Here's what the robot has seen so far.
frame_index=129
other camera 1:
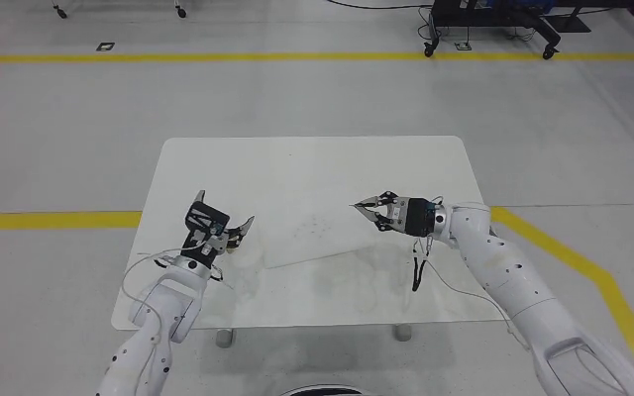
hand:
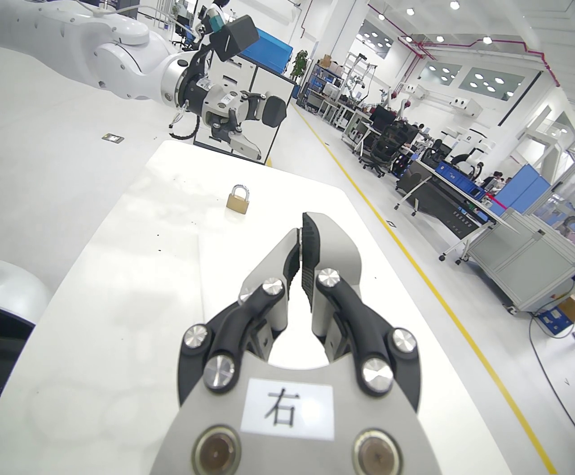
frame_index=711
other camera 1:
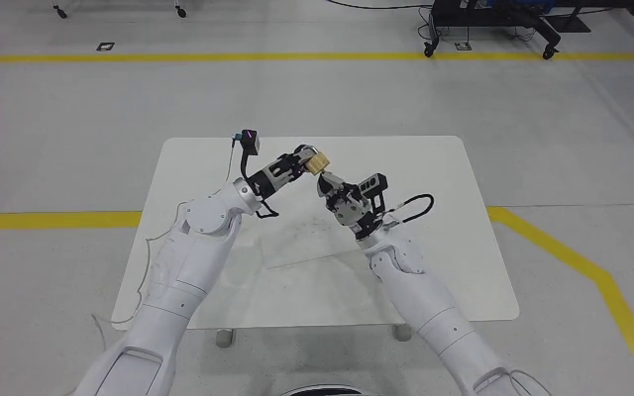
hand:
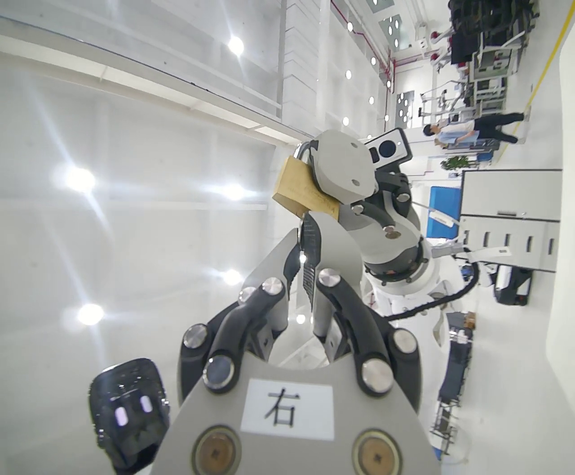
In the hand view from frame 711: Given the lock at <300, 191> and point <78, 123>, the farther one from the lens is point <78, 123>.
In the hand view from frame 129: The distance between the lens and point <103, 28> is 26 cm.
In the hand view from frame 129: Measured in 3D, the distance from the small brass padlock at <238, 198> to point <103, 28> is 33 cm.
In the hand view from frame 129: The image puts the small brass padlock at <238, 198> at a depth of 45 cm.
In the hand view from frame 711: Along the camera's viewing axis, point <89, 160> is 200 cm out.
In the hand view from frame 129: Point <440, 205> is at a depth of 285 cm.
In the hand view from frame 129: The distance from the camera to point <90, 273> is 25 cm.
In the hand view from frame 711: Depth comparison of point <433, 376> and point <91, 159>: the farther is point <91, 159>.
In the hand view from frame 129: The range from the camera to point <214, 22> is 25 cm.
